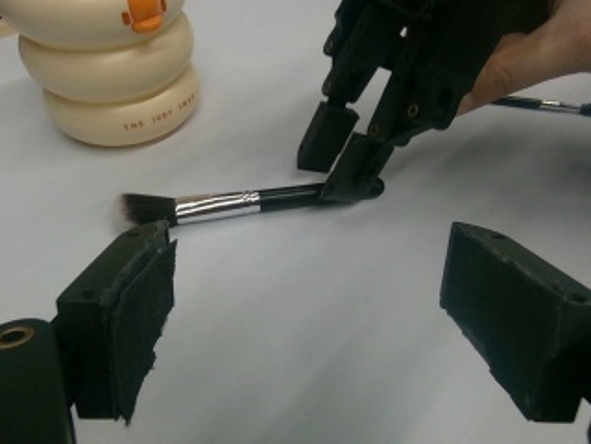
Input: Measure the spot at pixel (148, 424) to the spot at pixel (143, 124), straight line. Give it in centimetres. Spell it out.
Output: Seventeen centimetres.
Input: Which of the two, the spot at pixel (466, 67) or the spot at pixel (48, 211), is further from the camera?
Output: The spot at pixel (48, 211).
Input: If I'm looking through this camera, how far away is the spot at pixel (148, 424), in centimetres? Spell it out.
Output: Sixteen centimetres.
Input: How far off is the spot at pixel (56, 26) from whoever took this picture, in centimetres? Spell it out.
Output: Nineteen centimetres.
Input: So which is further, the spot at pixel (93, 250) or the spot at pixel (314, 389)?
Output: The spot at pixel (93, 250).
